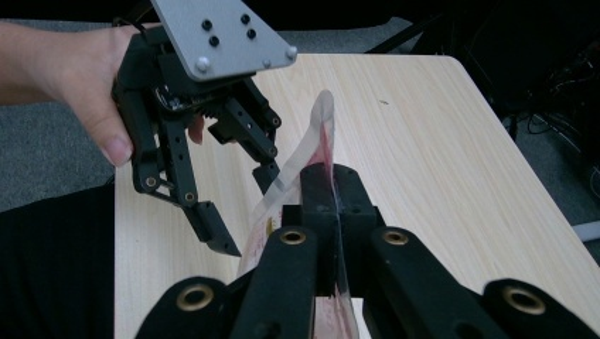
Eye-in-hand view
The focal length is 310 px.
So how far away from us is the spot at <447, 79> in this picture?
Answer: 55.5 cm
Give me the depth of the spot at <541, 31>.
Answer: 115.9 cm
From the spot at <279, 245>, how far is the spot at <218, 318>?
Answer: 2.1 cm
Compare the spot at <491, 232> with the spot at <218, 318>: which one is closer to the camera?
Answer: the spot at <218, 318>
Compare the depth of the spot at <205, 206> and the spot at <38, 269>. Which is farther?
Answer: the spot at <38, 269>
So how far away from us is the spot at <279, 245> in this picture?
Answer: 6.9 cm
